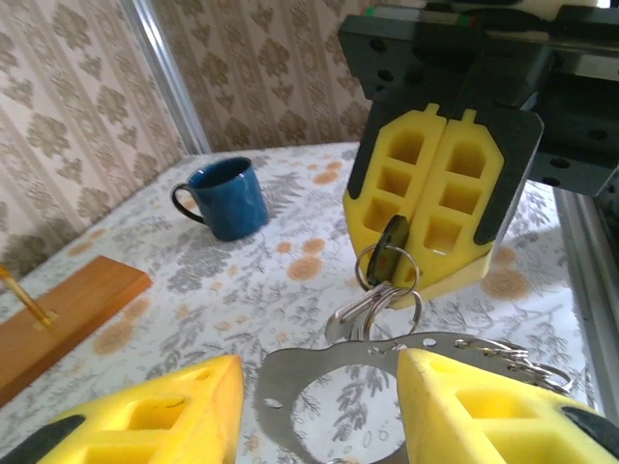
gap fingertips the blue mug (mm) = 390
